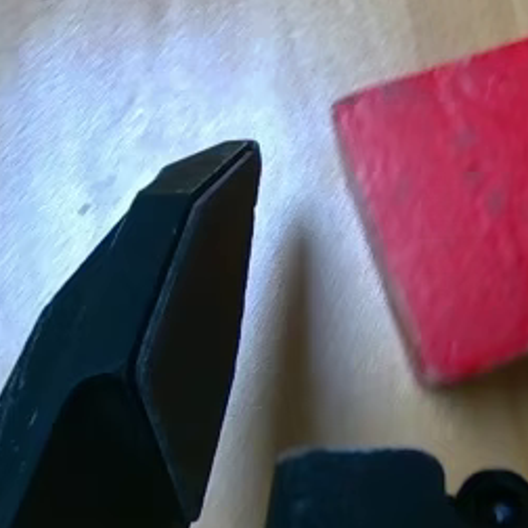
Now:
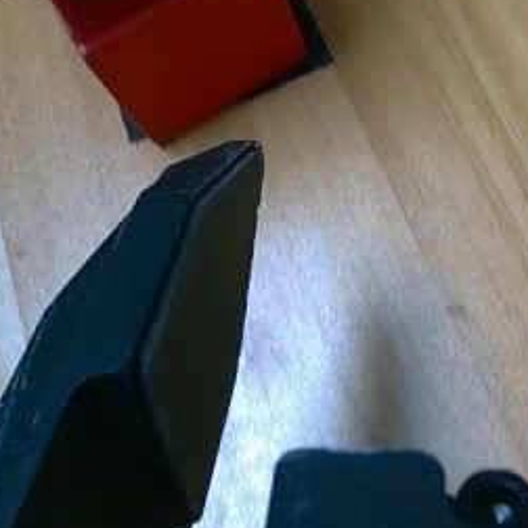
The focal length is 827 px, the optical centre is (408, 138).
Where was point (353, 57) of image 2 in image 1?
out of view
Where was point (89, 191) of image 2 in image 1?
out of view
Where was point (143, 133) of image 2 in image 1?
out of view
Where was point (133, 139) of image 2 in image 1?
out of view
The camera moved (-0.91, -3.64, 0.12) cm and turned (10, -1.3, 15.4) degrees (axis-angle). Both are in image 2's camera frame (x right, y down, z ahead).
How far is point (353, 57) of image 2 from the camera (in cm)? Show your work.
In image 1: out of view, so can't triangulate
Depth by eye ≈ 19.1 cm
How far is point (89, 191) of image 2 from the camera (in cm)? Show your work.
In image 1: out of view, so can't triangulate
Depth by eye ≈ 17.9 cm
